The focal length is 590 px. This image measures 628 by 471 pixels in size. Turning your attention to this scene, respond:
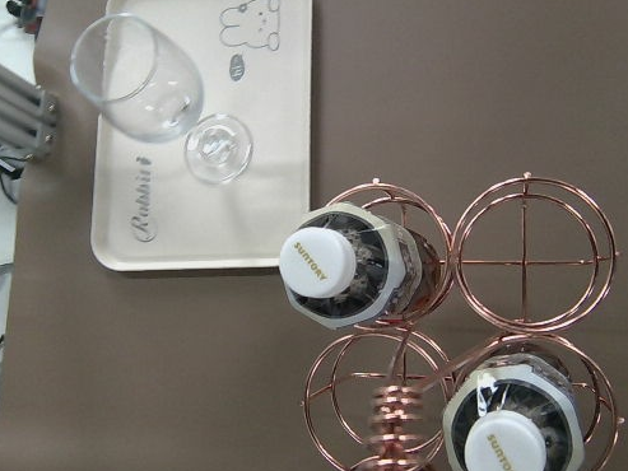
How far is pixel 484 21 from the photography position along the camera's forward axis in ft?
1.849

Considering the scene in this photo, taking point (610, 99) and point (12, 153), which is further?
point (12, 153)

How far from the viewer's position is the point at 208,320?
1.885 feet

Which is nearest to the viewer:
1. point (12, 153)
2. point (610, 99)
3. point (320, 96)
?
point (610, 99)

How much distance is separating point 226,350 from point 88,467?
177 mm

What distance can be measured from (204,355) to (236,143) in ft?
0.690

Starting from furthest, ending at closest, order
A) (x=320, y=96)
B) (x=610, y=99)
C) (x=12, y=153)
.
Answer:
1. (x=12, y=153)
2. (x=320, y=96)
3. (x=610, y=99)

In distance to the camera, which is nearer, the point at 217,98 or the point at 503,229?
the point at 503,229

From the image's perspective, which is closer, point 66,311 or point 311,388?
point 311,388

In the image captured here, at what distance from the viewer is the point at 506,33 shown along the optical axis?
0.557 meters

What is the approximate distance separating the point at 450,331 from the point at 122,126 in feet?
1.049

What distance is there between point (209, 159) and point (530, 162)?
307 millimetres

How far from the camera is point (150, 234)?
601 millimetres

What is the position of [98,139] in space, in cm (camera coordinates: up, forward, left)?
(9.9, 62.8, 22.2)

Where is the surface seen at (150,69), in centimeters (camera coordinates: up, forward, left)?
(11.2, 40.9, 11.0)

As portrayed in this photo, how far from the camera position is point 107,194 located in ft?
2.023

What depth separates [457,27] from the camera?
56.8cm

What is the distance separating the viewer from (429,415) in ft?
1.696

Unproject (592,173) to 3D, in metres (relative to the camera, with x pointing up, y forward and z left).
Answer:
(0.055, 0.519, -0.249)

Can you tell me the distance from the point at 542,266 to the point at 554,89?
16.4 cm

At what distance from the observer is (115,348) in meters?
0.590

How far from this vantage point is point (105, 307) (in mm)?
599

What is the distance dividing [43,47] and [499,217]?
514mm
